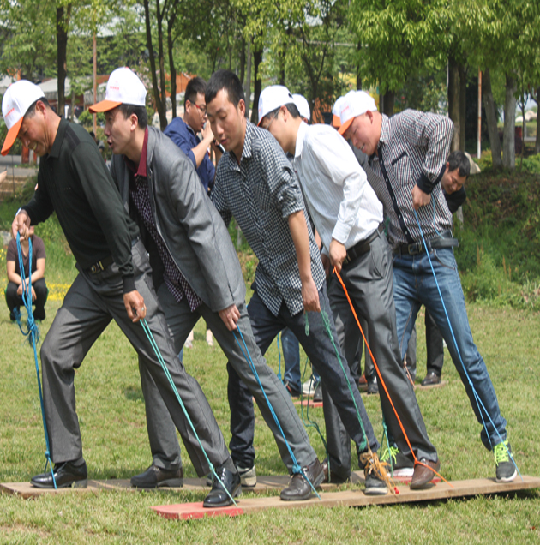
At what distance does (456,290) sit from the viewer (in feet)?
31.4

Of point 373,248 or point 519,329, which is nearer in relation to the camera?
point 373,248

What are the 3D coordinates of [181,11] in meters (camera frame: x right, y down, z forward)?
(-2.58, -7.60, 44.16)

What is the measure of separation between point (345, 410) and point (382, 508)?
2.42 ft

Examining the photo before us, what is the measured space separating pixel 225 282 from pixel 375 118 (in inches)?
83.5

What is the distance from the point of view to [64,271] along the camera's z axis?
32.5 m

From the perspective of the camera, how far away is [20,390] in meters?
14.9

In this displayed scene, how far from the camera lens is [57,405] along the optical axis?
8.49 meters

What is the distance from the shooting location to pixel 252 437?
9.32 meters

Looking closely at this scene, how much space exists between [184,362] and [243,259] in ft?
51.0

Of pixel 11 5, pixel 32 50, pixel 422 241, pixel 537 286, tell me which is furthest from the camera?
pixel 32 50

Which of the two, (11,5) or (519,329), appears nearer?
(519,329)

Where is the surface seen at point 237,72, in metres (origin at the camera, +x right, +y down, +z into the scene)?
(-1.58, -9.84, 74.56)

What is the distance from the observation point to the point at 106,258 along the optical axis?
841 cm

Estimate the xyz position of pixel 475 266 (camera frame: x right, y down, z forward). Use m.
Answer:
(3.80, -0.10, 28.08)

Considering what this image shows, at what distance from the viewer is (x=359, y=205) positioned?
9031 millimetres

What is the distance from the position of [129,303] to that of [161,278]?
33.3 inches

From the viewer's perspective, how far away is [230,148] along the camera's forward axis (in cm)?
839

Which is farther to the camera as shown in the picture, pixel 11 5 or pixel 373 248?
pixel 11 5

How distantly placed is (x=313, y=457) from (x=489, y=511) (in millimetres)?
1037

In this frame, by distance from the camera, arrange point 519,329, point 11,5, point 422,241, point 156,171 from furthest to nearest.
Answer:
point 11,5
point 519,329
point 422,241
point 156,171

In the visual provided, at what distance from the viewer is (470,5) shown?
1113 inches

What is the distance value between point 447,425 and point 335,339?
11.8ft
